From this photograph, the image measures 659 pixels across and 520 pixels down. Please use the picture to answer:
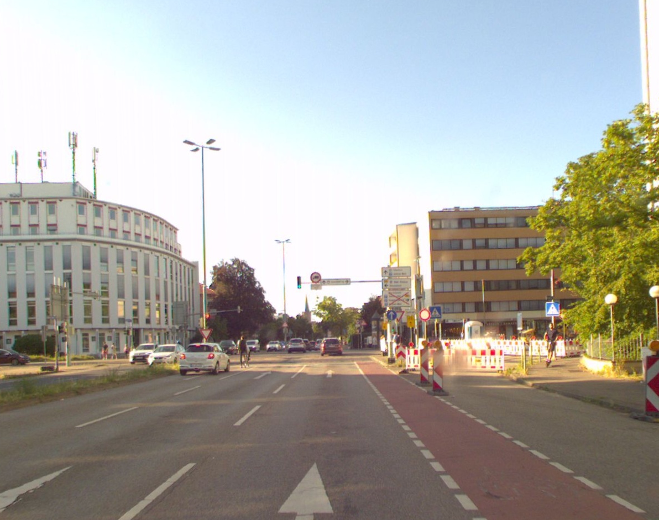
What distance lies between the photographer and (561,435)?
8179mm

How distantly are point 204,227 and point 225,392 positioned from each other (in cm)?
2065

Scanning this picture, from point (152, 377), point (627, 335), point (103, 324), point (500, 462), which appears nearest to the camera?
point (500, 462)

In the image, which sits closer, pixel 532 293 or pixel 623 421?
pixel 623 421

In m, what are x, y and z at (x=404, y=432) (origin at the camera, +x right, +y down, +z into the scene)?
(1.24, 2.79, 8.51)

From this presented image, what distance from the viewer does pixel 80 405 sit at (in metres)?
12.9

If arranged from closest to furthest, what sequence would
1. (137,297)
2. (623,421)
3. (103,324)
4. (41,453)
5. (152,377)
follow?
(41,453) < (623,421) < (152,377) < (103,324) < (137,297)

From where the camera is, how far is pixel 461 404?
12070 millimetres

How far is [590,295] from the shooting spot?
70.4 ft

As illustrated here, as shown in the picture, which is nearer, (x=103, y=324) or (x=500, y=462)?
(x=500, y=462)

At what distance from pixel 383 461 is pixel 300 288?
94.7 ft

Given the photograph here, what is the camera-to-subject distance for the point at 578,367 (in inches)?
867

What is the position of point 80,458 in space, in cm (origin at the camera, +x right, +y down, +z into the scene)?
(-331, 261, 678)

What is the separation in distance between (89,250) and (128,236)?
7.73m

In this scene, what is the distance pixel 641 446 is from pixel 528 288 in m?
69.6

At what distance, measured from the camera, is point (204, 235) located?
1385 inches

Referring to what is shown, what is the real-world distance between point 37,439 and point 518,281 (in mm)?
71618

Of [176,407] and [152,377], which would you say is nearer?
[176,407]

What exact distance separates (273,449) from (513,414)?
17.9 feet

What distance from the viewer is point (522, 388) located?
15.9m

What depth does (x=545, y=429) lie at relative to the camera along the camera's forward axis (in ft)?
28.7

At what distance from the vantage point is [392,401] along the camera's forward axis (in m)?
12.8

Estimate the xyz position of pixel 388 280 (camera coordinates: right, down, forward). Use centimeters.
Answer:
(390, 143, 3553)
